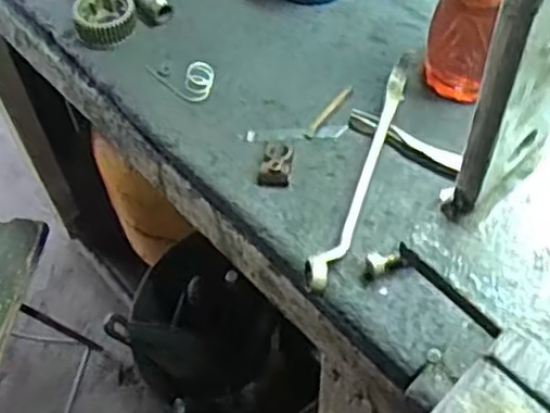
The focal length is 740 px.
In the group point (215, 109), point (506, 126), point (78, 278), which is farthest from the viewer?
point (78, 278)

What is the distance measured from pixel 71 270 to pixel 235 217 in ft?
3.24

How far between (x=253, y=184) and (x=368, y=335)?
0.539ft

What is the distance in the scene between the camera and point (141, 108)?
69.8cm

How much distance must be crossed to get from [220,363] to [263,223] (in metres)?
0.53

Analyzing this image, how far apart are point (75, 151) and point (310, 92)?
0.69m

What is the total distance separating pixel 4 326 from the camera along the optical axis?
0.95 meters

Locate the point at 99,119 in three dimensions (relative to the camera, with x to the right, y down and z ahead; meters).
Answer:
(-0.184, -0.092, 0.764)

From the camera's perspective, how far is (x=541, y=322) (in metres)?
0.28

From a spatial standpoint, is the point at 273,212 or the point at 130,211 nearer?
the point at 273,212

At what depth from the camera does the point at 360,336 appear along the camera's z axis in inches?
22.74

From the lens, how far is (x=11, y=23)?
81.4 cm

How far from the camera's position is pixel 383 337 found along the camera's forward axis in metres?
0.56

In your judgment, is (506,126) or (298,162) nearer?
(506,126)

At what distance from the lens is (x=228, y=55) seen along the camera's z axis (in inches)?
28.85

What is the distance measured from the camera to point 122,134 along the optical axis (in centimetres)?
73.7

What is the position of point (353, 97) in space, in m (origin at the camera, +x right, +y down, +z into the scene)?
(0.072, -0.101, 0.679)

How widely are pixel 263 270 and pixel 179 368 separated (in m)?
0.47

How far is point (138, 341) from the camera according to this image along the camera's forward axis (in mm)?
1028

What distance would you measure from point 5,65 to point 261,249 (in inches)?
24.37

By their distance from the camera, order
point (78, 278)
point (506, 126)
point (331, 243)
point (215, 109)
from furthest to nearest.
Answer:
point (78, 278) > point (215, 109) > point (331, 243) > point (506, 126)

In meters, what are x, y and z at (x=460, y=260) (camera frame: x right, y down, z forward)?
(0.075, 0.022, 0.299)

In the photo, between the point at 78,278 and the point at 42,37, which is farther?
the point at 78,278
